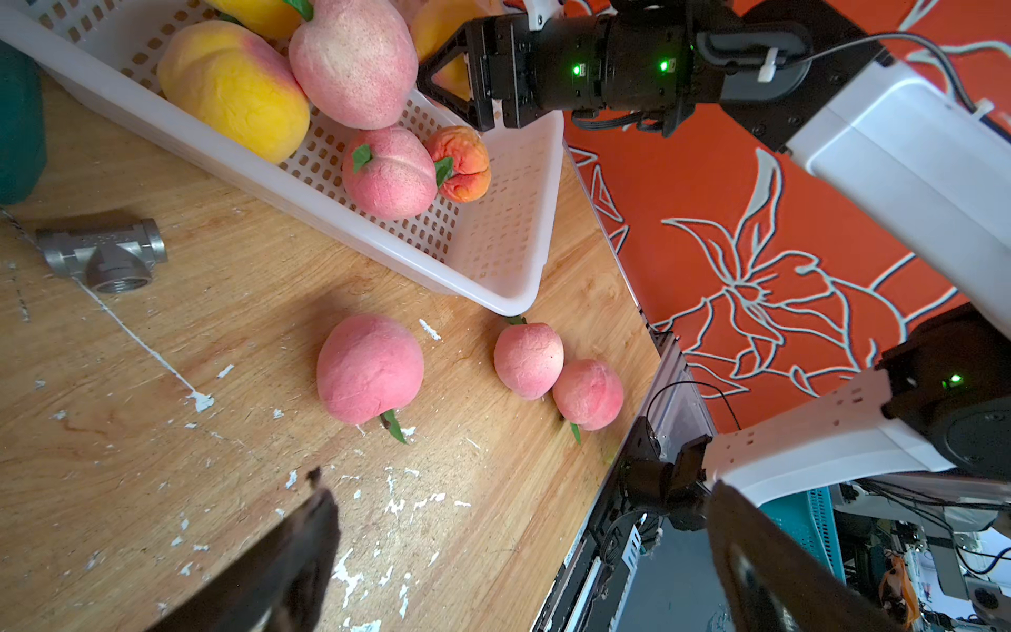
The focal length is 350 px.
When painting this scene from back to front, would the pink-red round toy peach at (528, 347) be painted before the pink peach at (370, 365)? yes
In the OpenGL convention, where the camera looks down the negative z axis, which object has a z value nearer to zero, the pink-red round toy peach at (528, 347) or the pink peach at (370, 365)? the pink peach
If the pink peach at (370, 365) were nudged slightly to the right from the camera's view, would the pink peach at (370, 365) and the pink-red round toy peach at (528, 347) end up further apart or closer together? closer together
